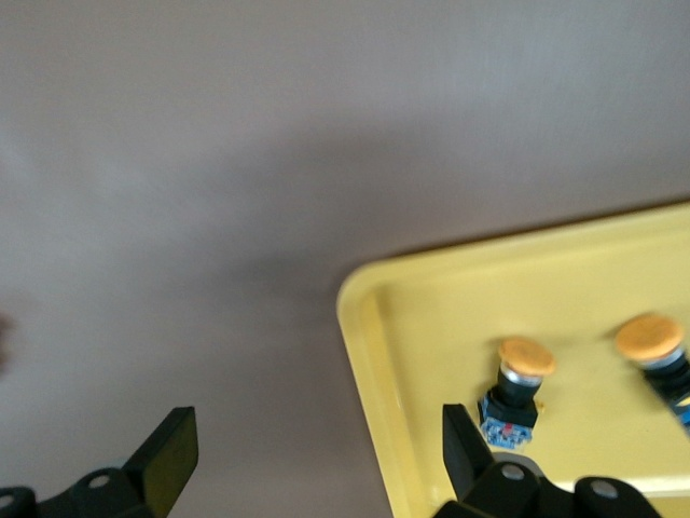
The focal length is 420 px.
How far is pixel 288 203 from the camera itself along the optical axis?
31.3 cm

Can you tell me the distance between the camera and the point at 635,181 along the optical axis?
0.875 ft

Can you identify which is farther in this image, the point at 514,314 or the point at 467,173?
the point at 514,314

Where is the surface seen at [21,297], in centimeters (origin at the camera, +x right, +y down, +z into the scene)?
(-30.6, 3.4, 38.7)

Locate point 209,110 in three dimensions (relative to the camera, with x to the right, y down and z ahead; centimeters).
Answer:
(-10.0, -10.9, 30.2)

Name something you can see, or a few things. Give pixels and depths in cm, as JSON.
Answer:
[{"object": "tray", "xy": [431, 345], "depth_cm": 32.7}]

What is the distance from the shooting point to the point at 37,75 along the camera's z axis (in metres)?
0.318

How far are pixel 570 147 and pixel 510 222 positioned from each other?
0.060 m

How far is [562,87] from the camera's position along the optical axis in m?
0.259

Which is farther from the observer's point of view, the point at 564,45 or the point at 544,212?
the point at 544,212

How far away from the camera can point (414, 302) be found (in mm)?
319

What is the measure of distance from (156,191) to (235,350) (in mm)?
146

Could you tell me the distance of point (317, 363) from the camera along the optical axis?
1.147 ft

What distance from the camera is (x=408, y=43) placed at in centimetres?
26.7

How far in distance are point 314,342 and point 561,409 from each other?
0.665ft

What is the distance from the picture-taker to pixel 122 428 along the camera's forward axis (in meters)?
0.412

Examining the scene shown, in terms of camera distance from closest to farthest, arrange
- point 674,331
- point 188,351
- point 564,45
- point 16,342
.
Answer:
point 564,45, point 674,331, point 188,351, point 16,342

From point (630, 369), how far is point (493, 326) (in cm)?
10.5
